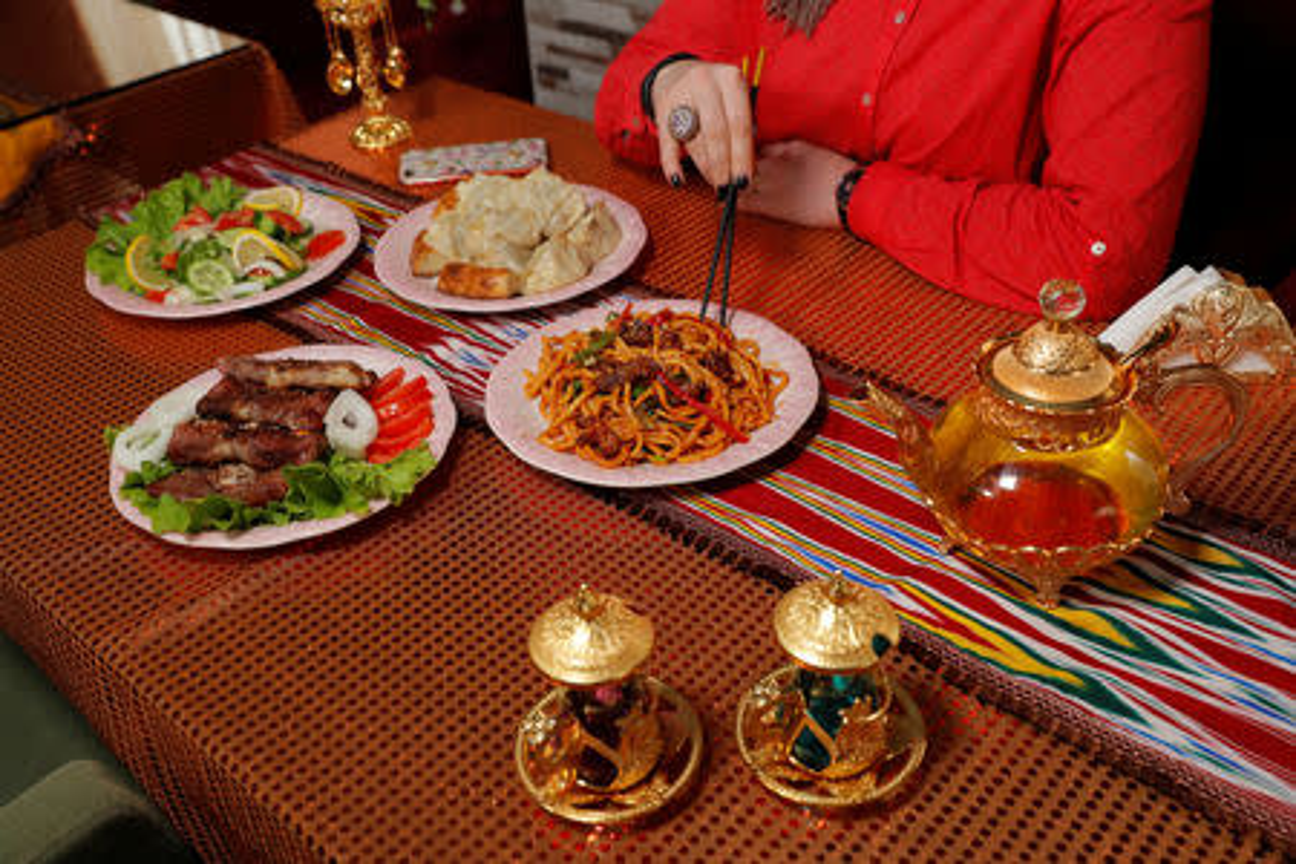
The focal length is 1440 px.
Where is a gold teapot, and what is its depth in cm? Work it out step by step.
Pixel: (1055, 447)
Edges: (928, 502), (1228, 375)
Size in the image = sqrt((1228 - 928)**2 + (502 - 375)**2) = 326 px
True size ~ 18.3 cm
Distance = focal length * true size / size in the image = 1440 * 18.3 / 326 = 80.8 cm
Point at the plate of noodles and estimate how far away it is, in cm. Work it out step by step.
Pixel: (652, 393)
Edges: (488, 404), (816, 384)
Size in the image = sqrt((816 - 488)**2 + (404 - 384)**2) = 329 px
True size ~ 22.2 cm
Distance = focal length * true size / size in the image = 1440 * 22.2 / 329 = 97.2 cm
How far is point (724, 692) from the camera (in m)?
0.810
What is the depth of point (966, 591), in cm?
85.6
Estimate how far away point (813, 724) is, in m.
0.746
